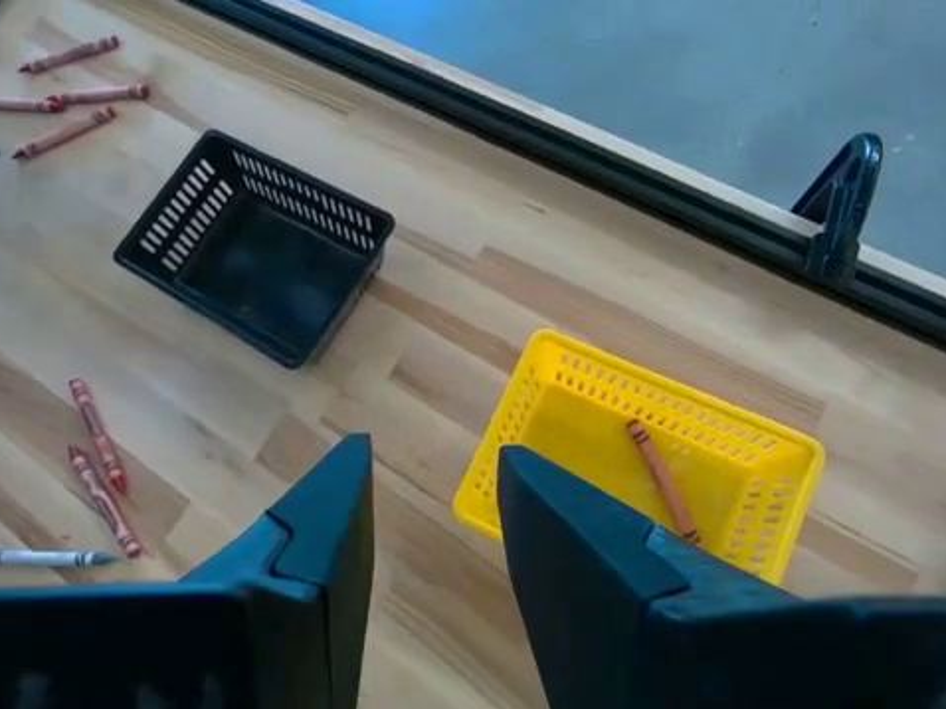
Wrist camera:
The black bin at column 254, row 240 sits 46 centimetres from the camera.
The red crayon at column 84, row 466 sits 43 centimetres from the camera.
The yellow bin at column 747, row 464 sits 36 centimetres from the camera.
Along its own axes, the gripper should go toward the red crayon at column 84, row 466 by 22 centimetres to the left and 16 centimetres down.
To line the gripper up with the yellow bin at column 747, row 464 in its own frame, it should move 19 centimetres to the right and 13 centimetres down.
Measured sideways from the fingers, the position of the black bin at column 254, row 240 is 11 centimetres to the left.
